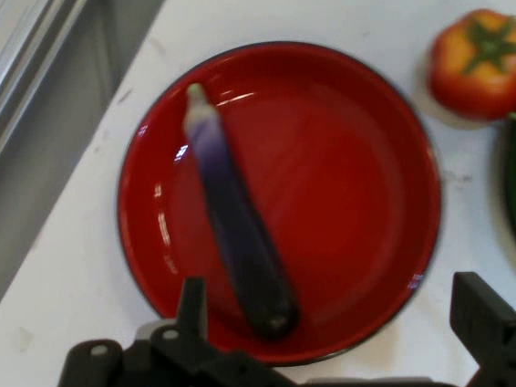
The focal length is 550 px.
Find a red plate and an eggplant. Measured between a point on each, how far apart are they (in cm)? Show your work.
Red plate: at (361, 176), depth ~ 42.0 cm
Eggplant: at (239, 223), depth ~ 40.6 cm
Offset across the image ~ 9.9 cm
Depth offset = 42.0 - 40.6 = 1.4 cm
Total distance = sqrt(offset across the image**2 + depth offset**2) = sqrt(9.9**2 + 1.4**2) = 10.0 cm
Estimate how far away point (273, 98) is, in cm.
45.4
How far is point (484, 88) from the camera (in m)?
0.378
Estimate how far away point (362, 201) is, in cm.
41.5
